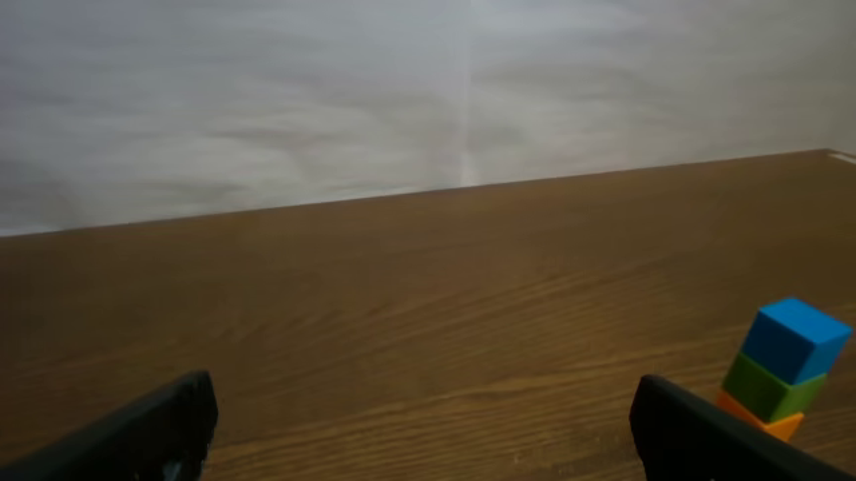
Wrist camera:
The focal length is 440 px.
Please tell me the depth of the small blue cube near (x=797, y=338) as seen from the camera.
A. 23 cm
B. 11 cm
A.
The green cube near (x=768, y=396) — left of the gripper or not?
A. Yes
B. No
B.
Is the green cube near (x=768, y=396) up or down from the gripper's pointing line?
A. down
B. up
A.
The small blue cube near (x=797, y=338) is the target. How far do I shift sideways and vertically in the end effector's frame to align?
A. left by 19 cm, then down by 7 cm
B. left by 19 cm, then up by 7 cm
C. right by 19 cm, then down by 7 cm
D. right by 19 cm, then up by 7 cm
C.
